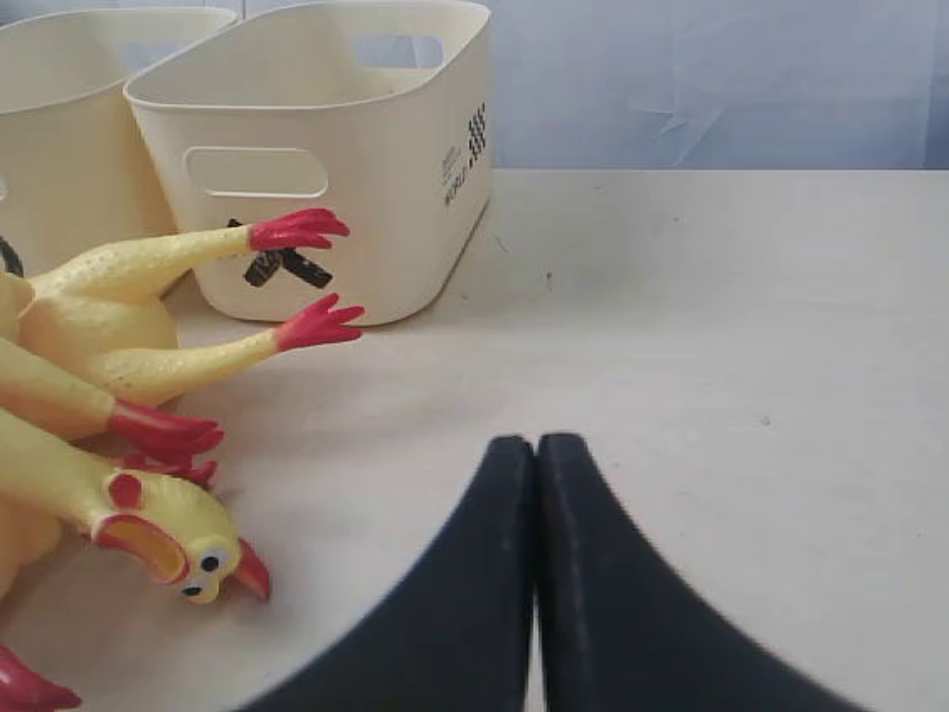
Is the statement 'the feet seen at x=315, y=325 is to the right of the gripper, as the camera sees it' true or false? false
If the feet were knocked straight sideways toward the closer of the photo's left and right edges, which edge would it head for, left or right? left
